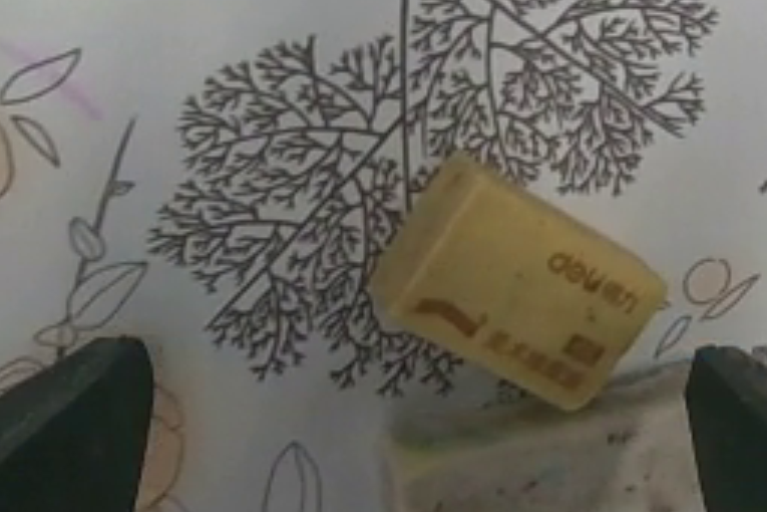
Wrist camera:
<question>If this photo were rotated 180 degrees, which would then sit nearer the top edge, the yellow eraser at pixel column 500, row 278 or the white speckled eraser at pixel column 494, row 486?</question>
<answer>the white speckled eraser</answer>
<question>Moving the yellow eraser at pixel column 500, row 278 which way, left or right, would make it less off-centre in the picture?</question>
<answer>left</answer>
